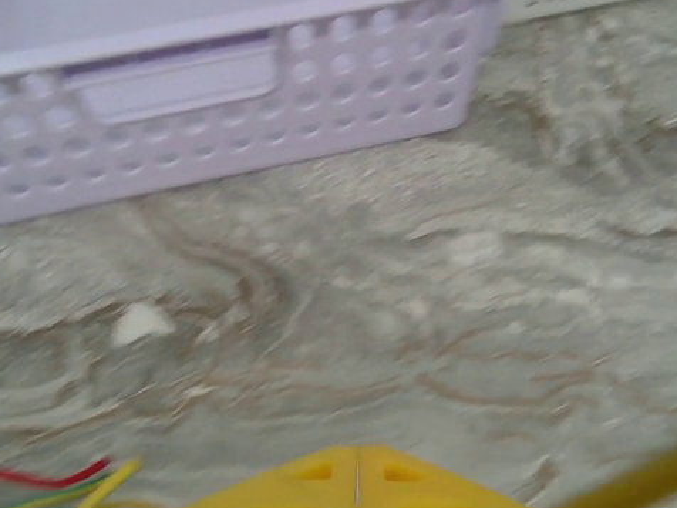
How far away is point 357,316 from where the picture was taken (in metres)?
0.21

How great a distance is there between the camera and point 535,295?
0.692 ft

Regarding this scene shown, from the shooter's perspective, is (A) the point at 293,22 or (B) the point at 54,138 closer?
(A) the point at 293,22

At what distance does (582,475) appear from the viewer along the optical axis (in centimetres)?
17.3

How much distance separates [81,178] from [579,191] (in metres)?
0.21

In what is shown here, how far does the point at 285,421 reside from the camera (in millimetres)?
187

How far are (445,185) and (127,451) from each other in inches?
6.39

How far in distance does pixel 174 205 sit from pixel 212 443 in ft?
0.35

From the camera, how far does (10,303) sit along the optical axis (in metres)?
0.22

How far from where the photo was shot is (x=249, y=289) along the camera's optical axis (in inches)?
8.56

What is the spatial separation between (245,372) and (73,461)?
0.06 meters

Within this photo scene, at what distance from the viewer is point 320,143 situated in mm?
243

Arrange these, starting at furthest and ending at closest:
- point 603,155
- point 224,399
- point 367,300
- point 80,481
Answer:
point 603,155, point 367,300, point 224,399, point 80,481

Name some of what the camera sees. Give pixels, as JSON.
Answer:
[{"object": "yellow strand", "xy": [626, 488]}]

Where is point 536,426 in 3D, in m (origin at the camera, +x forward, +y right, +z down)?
(0.183, 0.066, 0.057)

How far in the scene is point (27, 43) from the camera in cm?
30.9

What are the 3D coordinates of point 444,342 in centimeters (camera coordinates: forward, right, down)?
(20.1, 3.8, 3.2)

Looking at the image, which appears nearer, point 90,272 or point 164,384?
point 164,384
